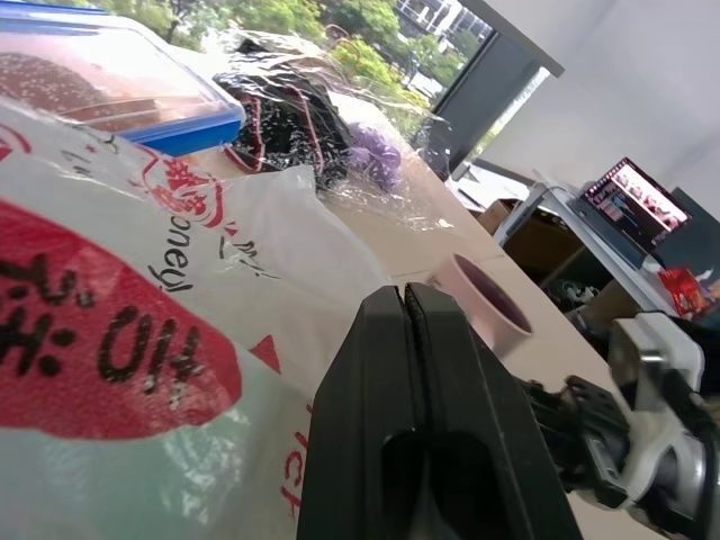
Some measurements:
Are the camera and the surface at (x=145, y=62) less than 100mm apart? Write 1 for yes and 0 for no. 0
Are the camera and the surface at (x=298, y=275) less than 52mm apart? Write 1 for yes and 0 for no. 0
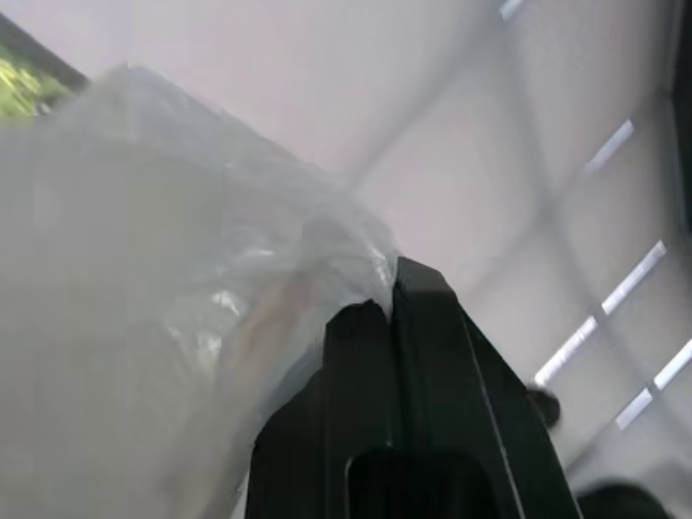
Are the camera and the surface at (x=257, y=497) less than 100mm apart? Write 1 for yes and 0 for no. 1
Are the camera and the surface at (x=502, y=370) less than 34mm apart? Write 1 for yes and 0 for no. 0
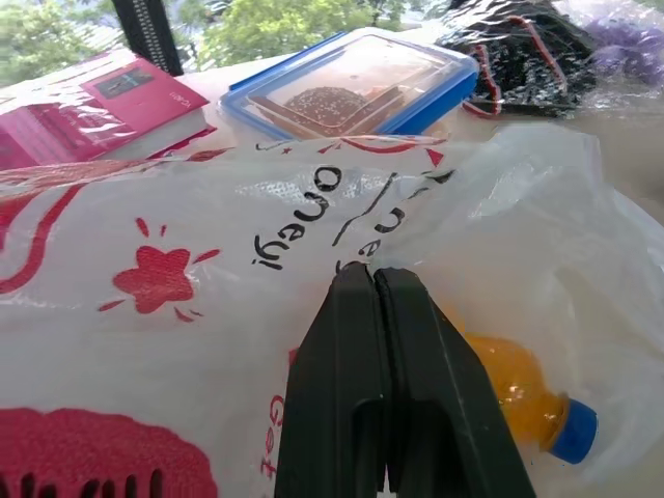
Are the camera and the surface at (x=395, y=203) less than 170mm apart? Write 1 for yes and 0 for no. 1
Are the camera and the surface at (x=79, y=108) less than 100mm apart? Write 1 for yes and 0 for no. 0
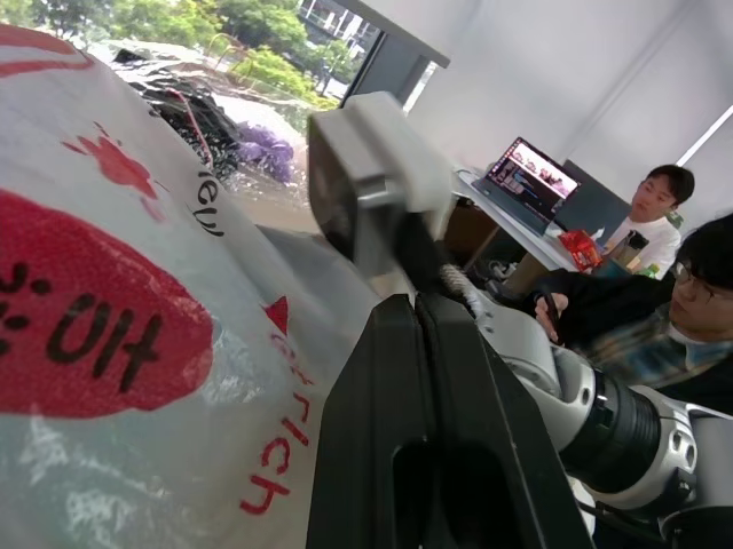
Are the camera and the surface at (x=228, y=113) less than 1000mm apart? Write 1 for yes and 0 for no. 1
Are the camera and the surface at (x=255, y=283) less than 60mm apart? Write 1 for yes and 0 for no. 0
